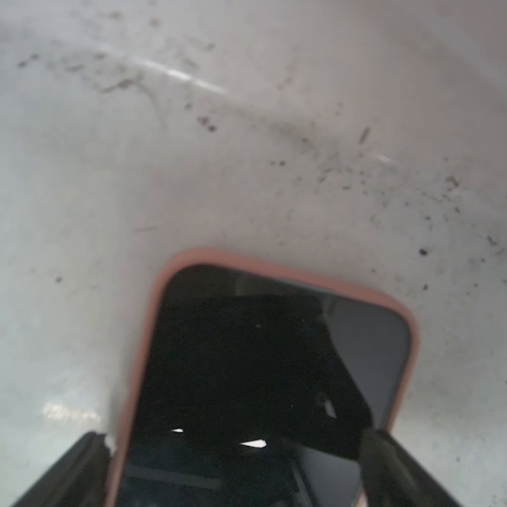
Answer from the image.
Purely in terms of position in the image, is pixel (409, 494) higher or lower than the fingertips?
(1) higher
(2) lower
(2)
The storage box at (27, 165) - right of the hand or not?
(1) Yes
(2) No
(2)
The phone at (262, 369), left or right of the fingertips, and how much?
right by 0.6 cm
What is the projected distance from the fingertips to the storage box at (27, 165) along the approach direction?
1.8 cm
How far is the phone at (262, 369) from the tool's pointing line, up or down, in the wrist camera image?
up by 1.5 cm
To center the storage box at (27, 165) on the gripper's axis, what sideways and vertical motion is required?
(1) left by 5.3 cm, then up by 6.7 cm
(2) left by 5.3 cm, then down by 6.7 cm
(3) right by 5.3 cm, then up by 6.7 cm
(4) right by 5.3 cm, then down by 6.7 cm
(1)
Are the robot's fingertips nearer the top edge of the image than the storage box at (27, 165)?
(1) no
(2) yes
(1)
